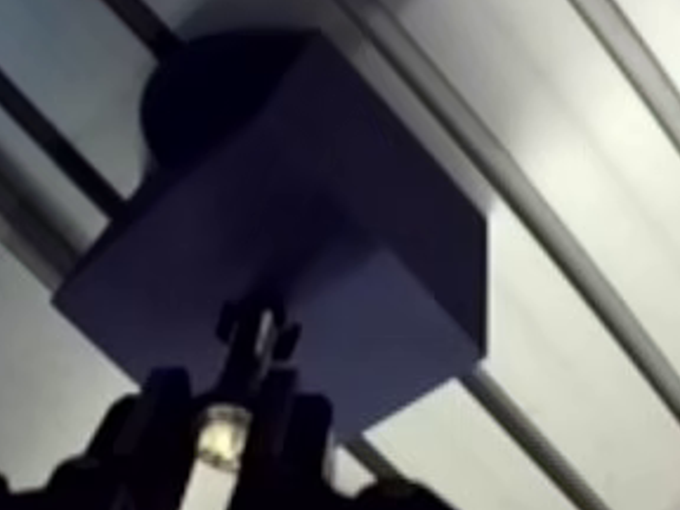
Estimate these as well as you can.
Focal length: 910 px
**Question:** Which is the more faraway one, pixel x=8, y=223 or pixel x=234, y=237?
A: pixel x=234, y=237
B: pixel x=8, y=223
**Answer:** B

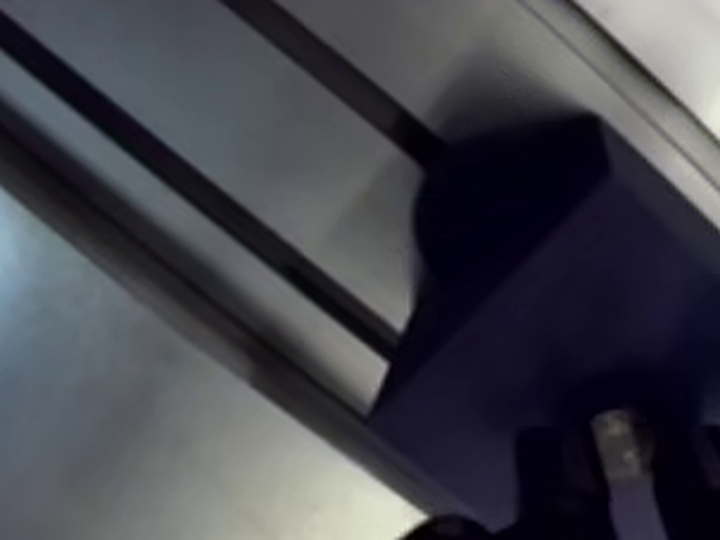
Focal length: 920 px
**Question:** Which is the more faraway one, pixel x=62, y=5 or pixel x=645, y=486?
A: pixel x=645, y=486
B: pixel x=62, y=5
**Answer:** B

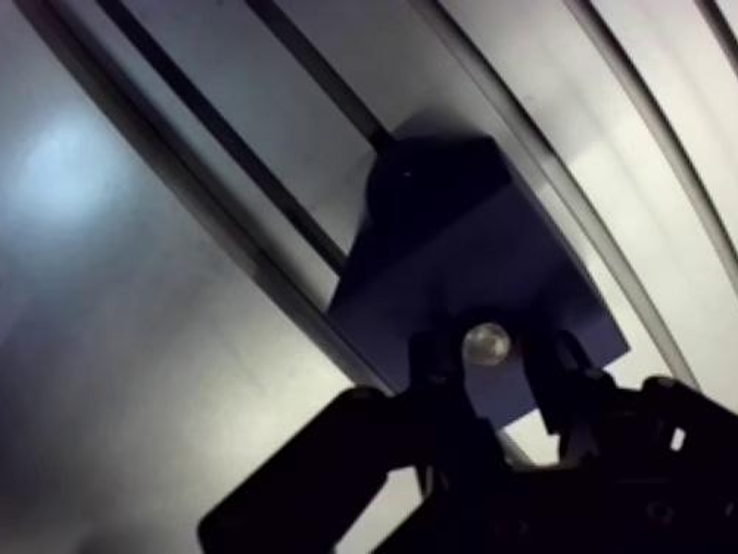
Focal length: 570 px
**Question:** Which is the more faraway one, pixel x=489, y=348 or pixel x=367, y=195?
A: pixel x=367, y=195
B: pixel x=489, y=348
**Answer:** A

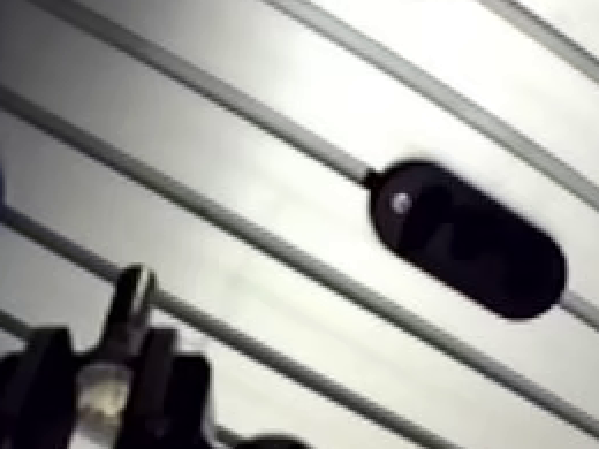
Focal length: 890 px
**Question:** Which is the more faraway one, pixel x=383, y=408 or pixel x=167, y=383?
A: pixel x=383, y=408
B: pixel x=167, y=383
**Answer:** A

